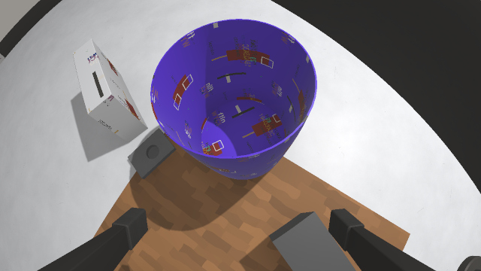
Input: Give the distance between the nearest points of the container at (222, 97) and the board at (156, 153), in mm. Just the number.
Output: 35
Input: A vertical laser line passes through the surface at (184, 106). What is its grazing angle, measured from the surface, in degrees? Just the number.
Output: 4
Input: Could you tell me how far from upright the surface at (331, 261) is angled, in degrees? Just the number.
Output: 90
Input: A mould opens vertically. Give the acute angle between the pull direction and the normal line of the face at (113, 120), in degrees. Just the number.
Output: 90
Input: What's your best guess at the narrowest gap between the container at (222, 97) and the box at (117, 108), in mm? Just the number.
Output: 78
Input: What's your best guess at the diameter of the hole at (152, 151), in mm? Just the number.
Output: 21
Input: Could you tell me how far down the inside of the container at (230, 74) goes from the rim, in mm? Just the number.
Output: 140
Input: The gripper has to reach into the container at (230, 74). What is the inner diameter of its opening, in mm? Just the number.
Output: 133
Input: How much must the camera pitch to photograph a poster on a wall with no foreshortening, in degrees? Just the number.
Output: 69
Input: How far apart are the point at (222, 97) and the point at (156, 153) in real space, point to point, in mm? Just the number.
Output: 122
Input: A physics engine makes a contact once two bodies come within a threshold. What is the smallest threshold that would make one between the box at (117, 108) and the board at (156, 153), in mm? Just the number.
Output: 18
